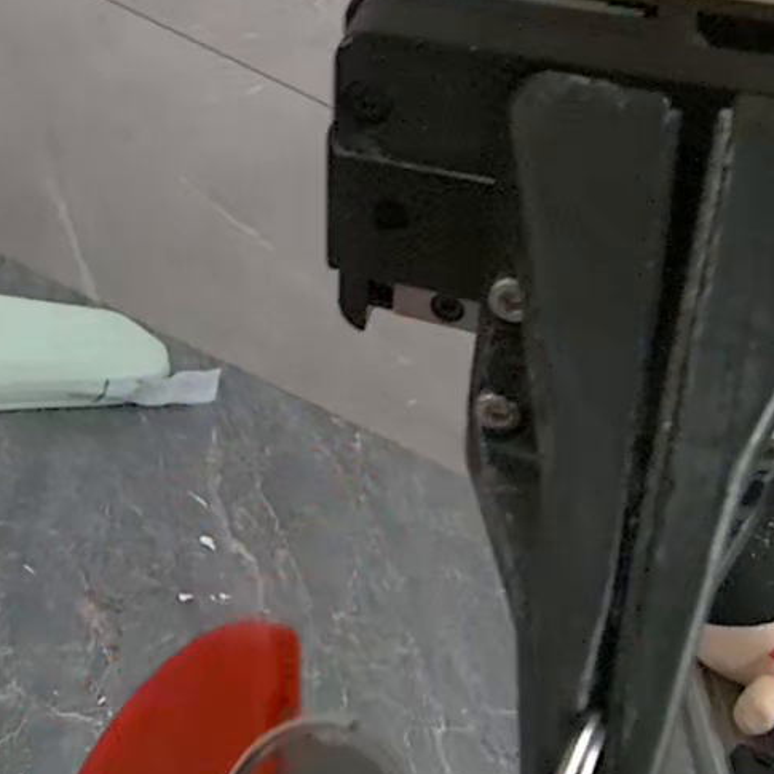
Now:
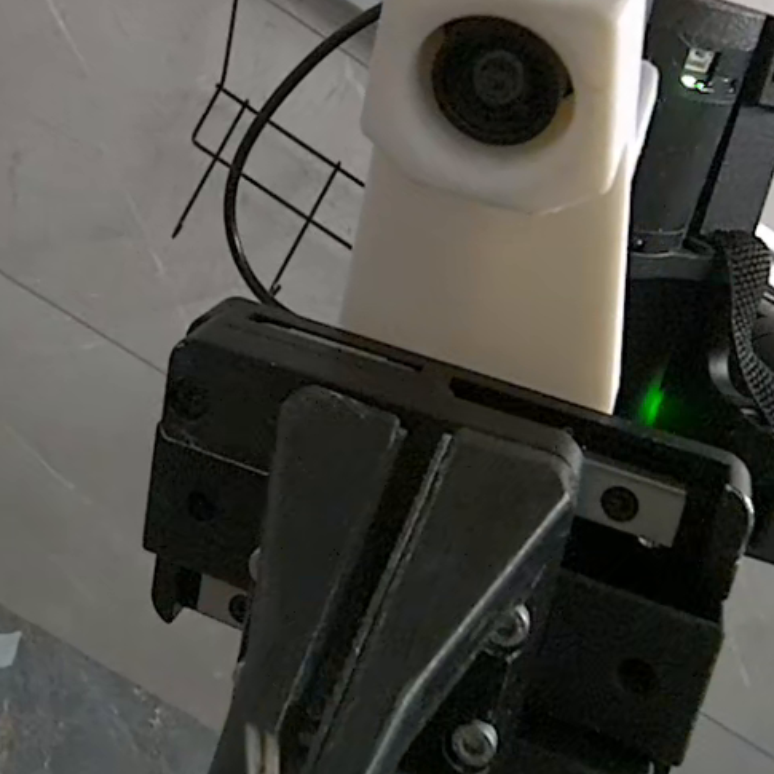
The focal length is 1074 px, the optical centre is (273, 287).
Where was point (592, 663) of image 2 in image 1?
moved
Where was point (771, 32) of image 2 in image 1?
moved
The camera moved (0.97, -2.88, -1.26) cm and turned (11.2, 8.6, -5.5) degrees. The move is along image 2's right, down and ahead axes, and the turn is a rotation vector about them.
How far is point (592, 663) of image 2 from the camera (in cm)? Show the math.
In image 1: it moved, so can't triangulate
Depth by eye ≈ 17.7 cm
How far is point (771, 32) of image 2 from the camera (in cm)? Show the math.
In image 1: it moved, so can't triangulate
Depth by eye ≈ 23.7 cm
